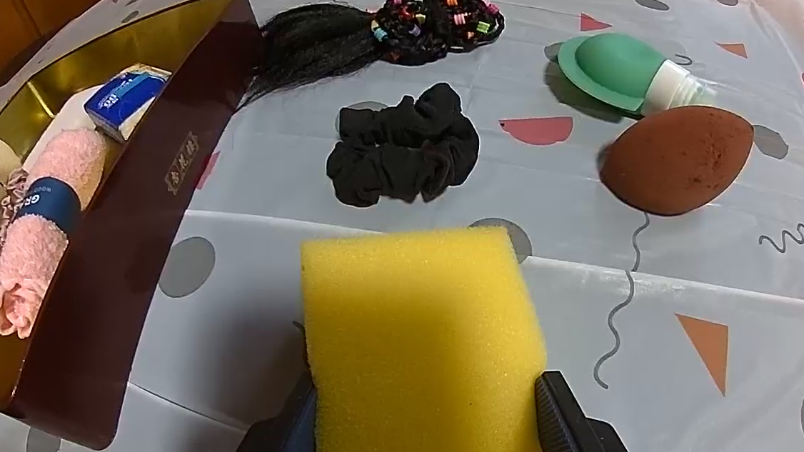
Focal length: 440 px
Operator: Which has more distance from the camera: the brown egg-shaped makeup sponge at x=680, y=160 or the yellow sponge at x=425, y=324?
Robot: The brown egg-shaped makeup sponge sits farther back.
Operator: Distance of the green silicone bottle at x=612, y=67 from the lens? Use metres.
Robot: Approximately 0.201 metres.
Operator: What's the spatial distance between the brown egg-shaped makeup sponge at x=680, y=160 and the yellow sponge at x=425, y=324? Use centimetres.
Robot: Best guess: 12.7 centimetres.
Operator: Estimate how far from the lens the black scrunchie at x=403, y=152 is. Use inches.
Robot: Roughly 7.0 inches from the viewpoint.
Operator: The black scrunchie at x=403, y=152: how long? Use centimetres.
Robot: Maybe 6.9 centimetres.
